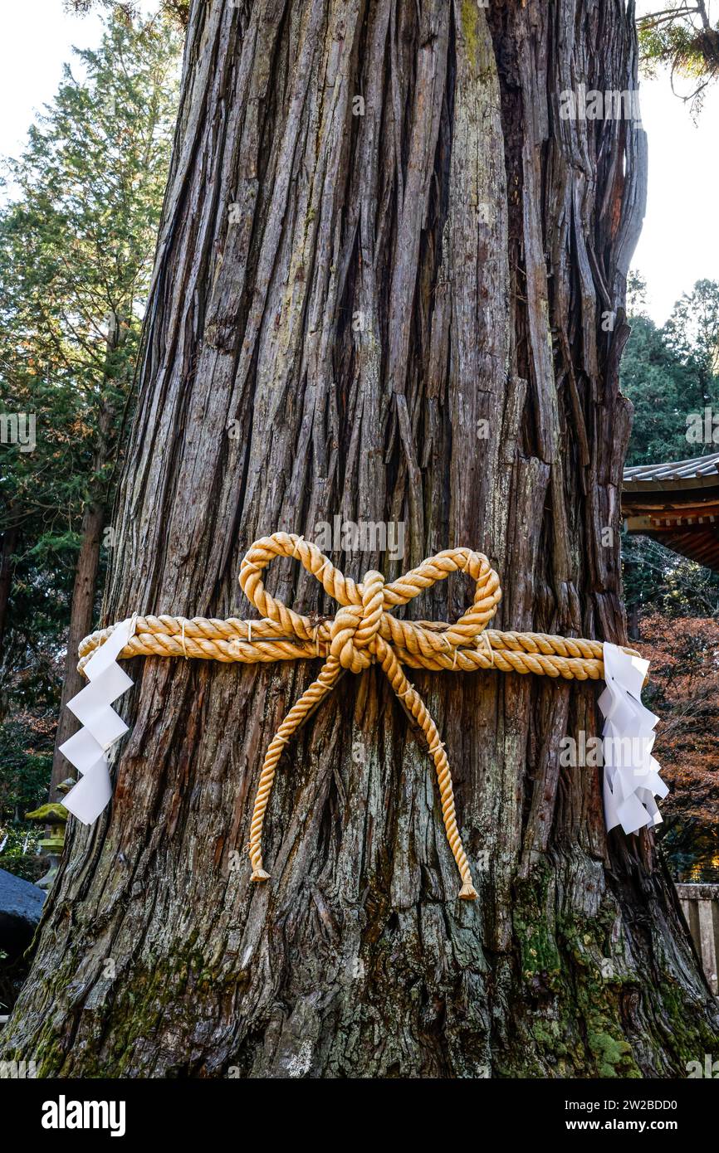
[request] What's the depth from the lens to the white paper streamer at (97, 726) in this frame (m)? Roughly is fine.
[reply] 3.4 metres
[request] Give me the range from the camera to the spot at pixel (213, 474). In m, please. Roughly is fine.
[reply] 3.5 metres
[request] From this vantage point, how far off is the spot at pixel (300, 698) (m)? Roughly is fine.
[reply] 3.2 metres
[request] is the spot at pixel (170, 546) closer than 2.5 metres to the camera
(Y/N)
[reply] N
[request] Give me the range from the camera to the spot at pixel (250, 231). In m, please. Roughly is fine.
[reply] 3.6 metres
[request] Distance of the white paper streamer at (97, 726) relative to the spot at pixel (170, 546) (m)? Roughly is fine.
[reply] 0.6 metres
